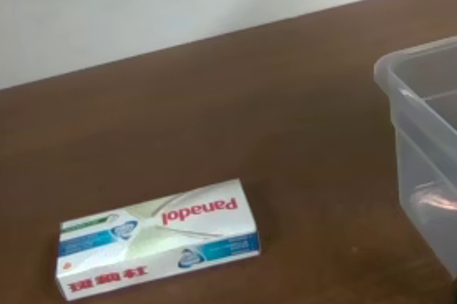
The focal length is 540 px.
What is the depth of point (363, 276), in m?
0.30
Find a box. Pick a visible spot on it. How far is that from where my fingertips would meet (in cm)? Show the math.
Where the fingertips would meet: at (188, 297), depth ≈ 9.5 cm
Box: at (157, 241), depth ≈ 32.5 cm
Ahead = object depth − fingertip depth = 32.5 − 9.5 = 23.0 cm
Right of the fingertips ≈ -2.1 cm
Down from the fingertips ≈ 4.8 cm
Distance = √(ahead² + right² + down²) = √(23.0² + (-2.1)² + 4.8²) = 23.6 cm
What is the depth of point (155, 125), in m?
0.50
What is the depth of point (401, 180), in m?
0.32
